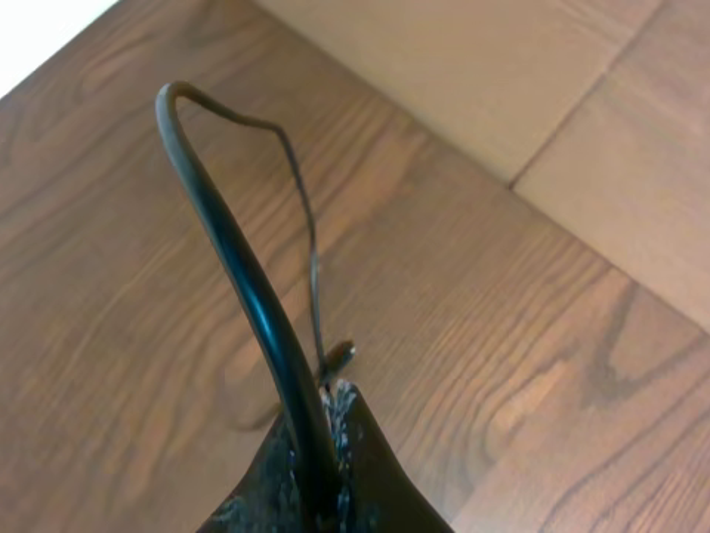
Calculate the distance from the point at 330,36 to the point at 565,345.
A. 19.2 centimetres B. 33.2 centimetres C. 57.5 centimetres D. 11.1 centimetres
B

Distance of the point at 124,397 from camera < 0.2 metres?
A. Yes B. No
B

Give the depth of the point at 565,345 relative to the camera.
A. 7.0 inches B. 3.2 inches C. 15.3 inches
C

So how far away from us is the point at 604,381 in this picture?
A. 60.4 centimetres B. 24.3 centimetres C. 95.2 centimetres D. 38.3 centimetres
D

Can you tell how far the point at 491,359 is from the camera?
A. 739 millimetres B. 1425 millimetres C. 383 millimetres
C

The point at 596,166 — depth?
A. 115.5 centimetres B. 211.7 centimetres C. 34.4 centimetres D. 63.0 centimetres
C

